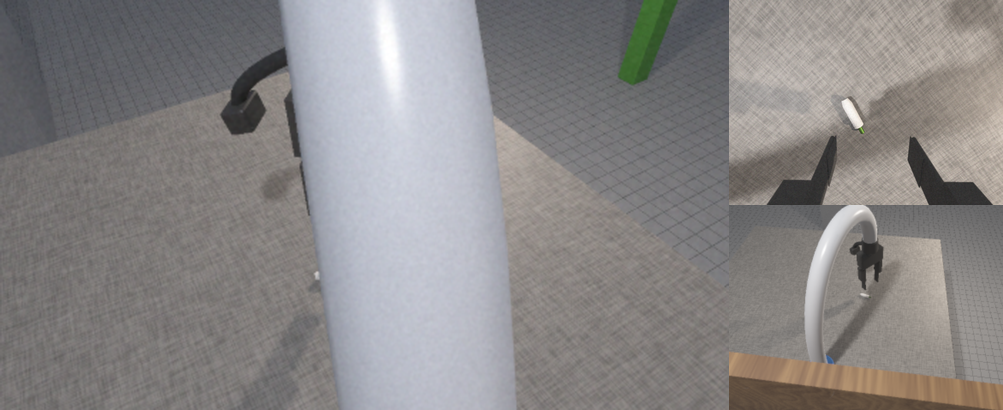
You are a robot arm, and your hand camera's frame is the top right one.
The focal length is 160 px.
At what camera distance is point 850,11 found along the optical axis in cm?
16.4

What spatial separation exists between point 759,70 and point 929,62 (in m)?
0.196

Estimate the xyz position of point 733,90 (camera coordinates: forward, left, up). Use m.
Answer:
(0.184, 0.157, 0.014)

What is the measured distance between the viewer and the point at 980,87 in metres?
0.190

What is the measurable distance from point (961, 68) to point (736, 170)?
32.2 centimetres

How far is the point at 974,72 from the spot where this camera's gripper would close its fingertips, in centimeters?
15.2

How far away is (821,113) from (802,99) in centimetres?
2.9

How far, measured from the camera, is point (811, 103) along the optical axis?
191 millimetres

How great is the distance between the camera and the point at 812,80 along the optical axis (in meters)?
0.183

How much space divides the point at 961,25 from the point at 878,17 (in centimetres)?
9.2

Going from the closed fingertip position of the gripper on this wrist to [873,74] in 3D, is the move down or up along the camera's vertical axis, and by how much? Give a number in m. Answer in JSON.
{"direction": "up", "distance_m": 0.073}

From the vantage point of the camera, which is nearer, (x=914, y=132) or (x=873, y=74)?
(x=873, y=74)

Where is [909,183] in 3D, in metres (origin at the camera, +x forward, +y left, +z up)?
(0.227, -0.063, -0.119)

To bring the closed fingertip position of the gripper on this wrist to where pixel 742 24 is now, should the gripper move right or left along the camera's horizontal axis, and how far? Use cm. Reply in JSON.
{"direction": "left", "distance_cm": 13.7}

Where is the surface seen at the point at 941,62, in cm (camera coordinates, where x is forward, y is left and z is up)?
(18.1, -8.8, 4.6)

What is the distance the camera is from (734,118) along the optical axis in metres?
0.194

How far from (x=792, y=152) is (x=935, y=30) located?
231mm

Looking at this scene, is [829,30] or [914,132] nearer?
[829,30]

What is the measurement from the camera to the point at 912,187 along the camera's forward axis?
22.9cm

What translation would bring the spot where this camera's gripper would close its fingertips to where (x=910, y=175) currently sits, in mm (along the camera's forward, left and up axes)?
(89, -58, -65)

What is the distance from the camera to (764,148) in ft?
0.678

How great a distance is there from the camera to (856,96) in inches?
7.46

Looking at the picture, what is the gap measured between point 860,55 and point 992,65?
155mm

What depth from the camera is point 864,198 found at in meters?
0.233

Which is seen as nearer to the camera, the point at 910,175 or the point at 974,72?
the point at 974,72
